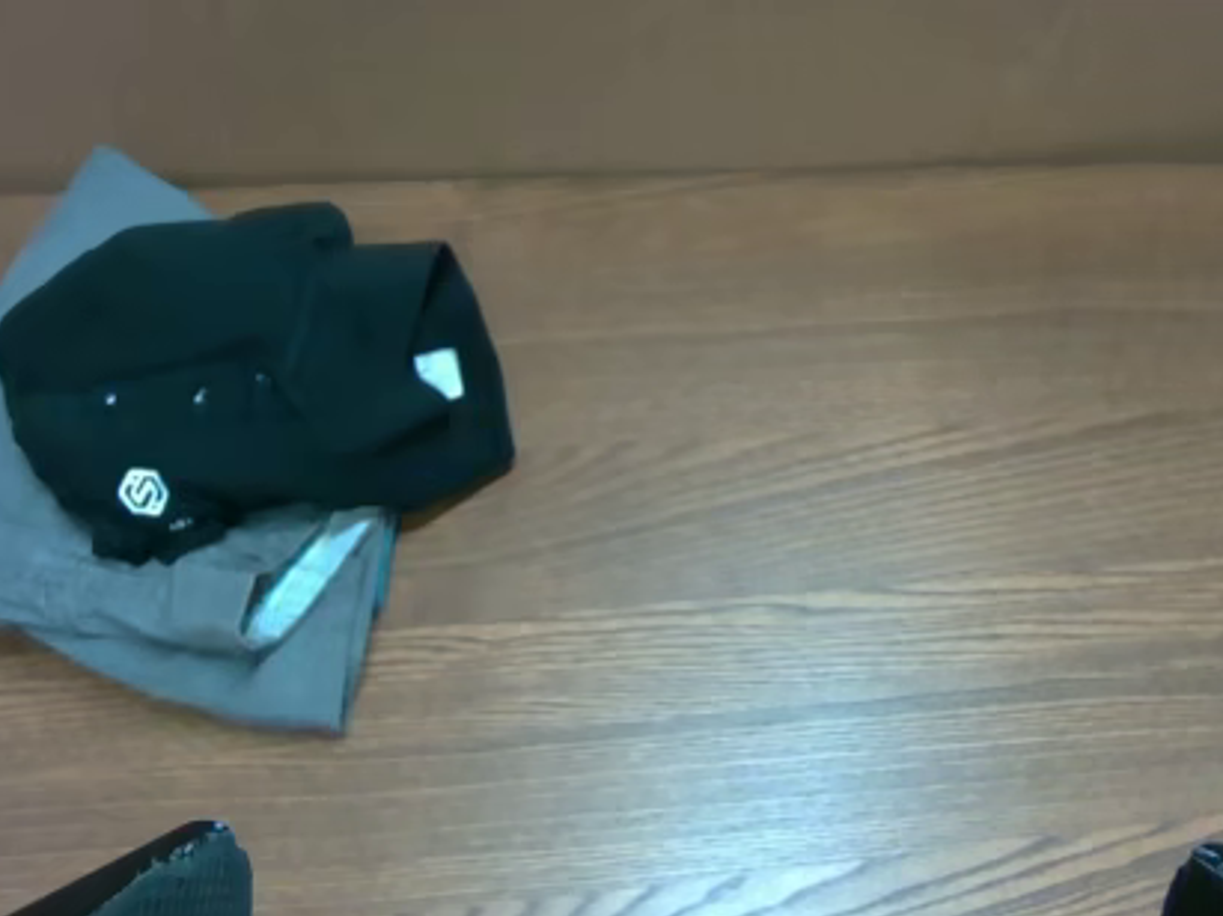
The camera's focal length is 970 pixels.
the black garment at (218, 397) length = 253 mm
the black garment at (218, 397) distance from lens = 504 mm
